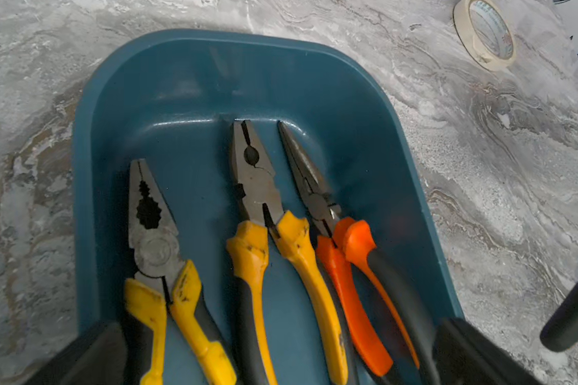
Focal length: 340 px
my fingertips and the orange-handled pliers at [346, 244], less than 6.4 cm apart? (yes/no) No
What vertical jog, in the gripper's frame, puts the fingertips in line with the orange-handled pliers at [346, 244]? Down by 4.2 cm
